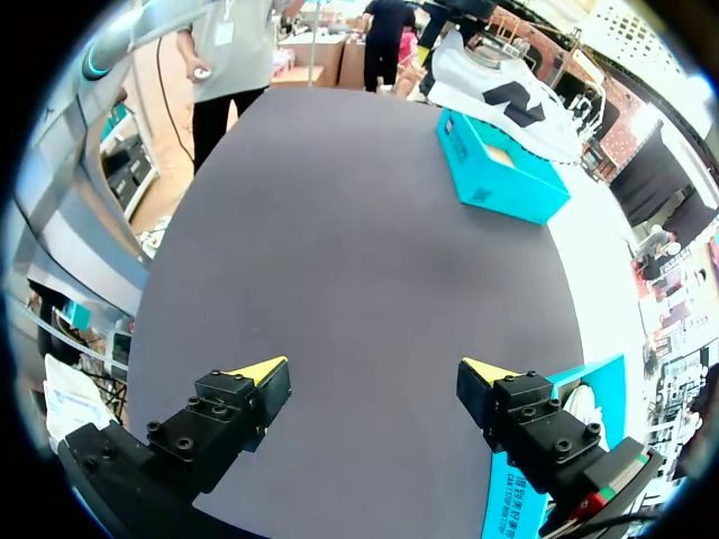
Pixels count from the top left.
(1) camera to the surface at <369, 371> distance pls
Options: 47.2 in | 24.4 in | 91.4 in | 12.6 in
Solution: 12.6 in
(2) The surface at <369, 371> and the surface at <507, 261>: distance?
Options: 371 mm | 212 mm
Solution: 371 mm
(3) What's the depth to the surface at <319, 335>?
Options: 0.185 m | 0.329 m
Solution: 0.329 m
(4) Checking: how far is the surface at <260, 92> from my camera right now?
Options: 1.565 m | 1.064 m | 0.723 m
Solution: 0.723 m
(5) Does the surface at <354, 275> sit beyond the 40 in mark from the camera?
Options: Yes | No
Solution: No
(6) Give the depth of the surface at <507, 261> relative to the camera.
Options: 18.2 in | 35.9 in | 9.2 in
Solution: 18.2 in
